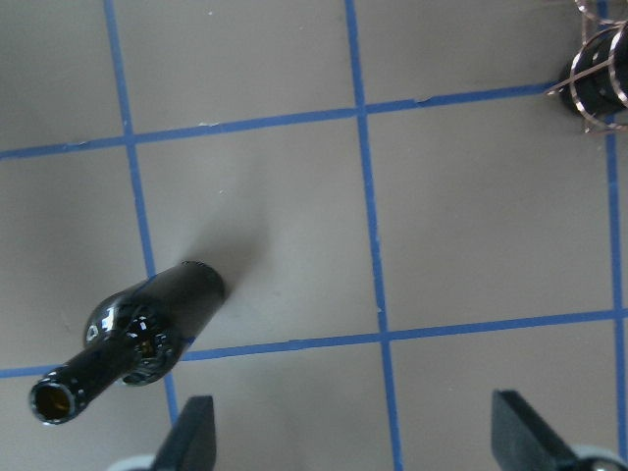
**Depth reading at the point at (x=456, y=142)?**
Roughly 45.8 centimeters.

**Camera distance of the point at (x=71, y=198)?**
Roughly 48.1 centimeters.

**What's the range from the camera to the point at (x=474, y=99)?**
Roughly 45.2 centimeters.

**What distance separates the point at (x=461, y=343) from the camera?**
Roughly 48.2 centimeters.

**Depth estimate for the point at (x=266, y=248), please.**
Roughly 47.9 centimeters.

**What distance is the point at (x=413, y=341) from the camera at?**
Roughly 48.4 centimeters.

**Let me know the depth of the point at (x=428, y=308).**
Roughly 47.9 centimeters.

